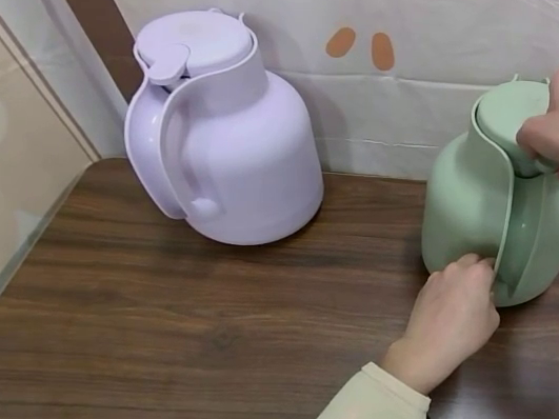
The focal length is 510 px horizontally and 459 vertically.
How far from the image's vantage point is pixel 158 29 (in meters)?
0.471

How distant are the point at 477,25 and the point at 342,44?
13.7 centimetres

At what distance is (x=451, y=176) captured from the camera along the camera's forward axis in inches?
16.56

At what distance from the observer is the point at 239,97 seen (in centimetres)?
47.1

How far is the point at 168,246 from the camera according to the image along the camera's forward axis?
65.3cm

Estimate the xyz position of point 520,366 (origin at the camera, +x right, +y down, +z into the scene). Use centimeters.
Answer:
(23.7, 18.0, 47.0)

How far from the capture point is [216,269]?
62.0 cm

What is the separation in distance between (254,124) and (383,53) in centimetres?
15.9

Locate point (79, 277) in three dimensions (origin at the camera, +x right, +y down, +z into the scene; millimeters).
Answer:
(-203, 82, 644)

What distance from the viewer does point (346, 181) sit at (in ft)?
2.257

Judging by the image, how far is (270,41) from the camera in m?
0.545

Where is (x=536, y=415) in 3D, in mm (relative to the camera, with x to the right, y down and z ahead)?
(238, 224, 437)

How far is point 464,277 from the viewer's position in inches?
13.81

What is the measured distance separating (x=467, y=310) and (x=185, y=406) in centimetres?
30.5

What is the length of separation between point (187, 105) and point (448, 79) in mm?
259

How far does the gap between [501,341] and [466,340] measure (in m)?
0.207

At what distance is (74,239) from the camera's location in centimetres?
68.4
